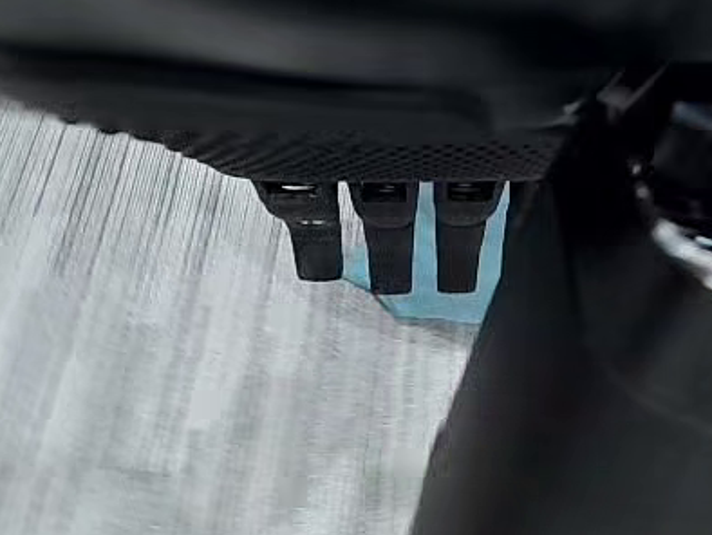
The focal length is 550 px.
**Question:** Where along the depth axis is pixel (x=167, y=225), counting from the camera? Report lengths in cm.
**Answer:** 74.4 centimetres

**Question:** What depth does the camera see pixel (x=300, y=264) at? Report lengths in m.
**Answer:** 0.186 metres

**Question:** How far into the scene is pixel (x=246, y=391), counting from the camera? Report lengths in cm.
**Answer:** 66.9 centimetres

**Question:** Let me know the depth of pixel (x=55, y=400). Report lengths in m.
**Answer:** 0.670 metres

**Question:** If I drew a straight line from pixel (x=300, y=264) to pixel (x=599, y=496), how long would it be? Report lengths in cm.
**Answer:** 12.7 centimetres

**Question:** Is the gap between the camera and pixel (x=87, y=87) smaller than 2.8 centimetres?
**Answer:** No

